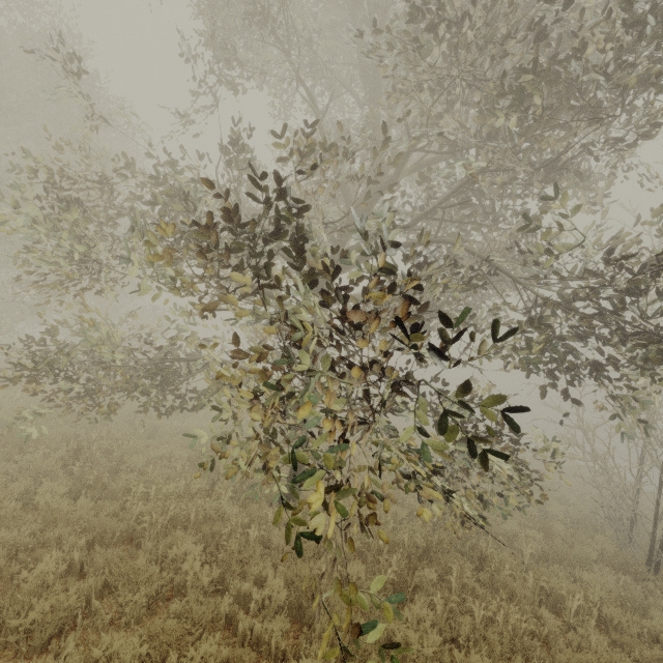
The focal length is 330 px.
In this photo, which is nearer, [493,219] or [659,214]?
[659,214]

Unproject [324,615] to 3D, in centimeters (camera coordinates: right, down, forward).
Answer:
(-9, 400, 466)

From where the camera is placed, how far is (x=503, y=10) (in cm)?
385

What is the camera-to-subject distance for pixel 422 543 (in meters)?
7.35

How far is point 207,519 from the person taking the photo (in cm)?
727

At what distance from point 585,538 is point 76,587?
1309 cm

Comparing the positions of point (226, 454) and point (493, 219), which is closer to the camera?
point (226, 454)

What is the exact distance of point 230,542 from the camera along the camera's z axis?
5336 millimetres

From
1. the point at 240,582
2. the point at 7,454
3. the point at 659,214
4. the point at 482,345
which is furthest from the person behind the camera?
the point at 7,454

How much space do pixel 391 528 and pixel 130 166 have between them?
10145 mm

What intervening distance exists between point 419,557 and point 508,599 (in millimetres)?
1669

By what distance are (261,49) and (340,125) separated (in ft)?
20.5

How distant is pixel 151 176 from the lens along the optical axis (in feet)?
18.6

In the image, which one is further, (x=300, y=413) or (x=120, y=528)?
(x=120, y=528)

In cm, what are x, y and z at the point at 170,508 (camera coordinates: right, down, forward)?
(-298, 327, 614)

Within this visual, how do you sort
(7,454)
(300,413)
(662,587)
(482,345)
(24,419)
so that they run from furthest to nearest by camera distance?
1. (662,587)
2. (7,454)
3. (24,419)
4. (482,345)
5. (300,413)

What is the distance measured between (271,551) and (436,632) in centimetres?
299

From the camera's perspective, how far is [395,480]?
2830mm

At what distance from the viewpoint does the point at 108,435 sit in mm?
8852

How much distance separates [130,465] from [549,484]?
1825 centimetres

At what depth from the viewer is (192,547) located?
538cm

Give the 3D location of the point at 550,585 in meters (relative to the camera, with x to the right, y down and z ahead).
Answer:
(4.54, 5.27, 6.87)
